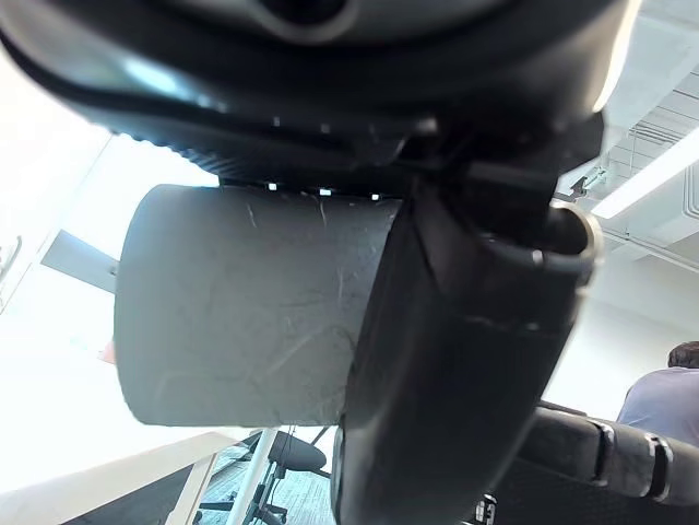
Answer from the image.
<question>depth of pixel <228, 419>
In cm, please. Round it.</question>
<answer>7 centimetres</answer>
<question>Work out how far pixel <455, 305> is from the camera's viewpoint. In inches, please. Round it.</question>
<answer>2 inches</answer>
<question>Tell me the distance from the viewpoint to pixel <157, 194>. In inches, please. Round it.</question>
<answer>3 inches</answer>
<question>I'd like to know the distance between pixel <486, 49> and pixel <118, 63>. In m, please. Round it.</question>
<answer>0.05 metres</answer>
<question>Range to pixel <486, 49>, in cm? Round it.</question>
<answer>4 centimetres</answer>
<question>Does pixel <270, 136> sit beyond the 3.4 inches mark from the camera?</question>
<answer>no</answer>
